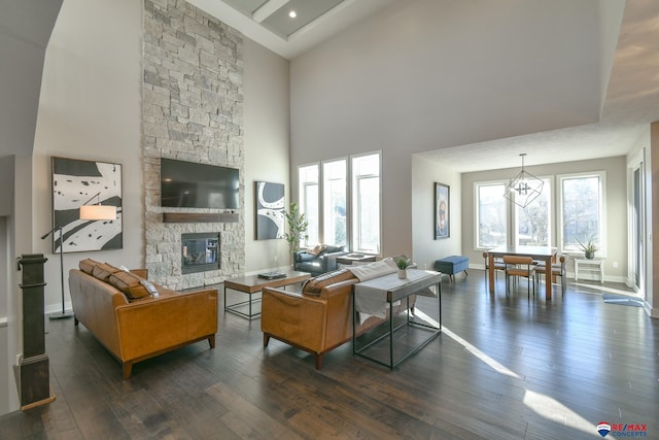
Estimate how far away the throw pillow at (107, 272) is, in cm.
332.4
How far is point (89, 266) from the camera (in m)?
3.740
